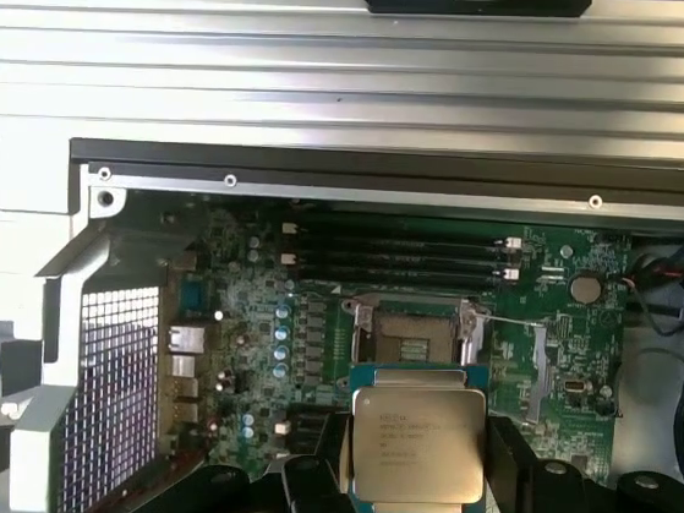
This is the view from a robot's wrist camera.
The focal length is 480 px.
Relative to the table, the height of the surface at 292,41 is 0 cm.
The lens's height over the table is 18 cm.
